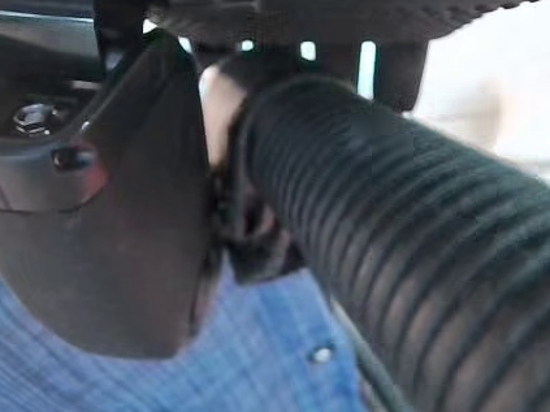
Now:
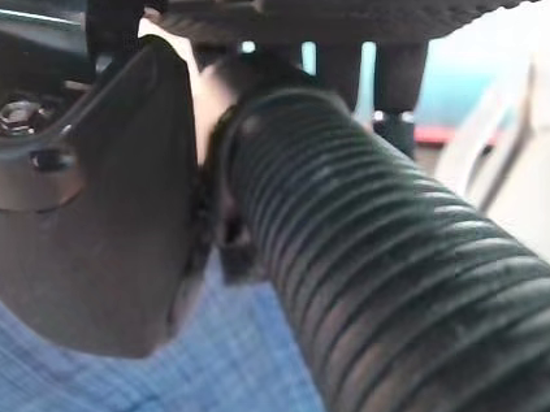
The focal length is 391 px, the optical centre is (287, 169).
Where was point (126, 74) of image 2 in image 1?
on the gripper
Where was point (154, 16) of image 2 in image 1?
on the gripper
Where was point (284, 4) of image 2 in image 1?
on the gripper
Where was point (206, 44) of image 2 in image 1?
on the gripper
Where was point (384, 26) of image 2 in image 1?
on the gripper
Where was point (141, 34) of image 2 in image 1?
on the gripper
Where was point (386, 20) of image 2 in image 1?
on the gripper
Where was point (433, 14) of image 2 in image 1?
on the gripper
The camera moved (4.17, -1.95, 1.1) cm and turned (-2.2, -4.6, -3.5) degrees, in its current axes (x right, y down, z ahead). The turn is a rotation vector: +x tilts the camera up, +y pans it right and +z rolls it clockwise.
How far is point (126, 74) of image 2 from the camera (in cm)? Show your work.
Match in image 1: it moves with the camera, so can't triangulate
Depth by eye ≈ 6.0 cm
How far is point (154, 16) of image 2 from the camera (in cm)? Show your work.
Match in image 1: it moves with the camera, so can't triangulate
Depth by eye ≈ 7.0 cm
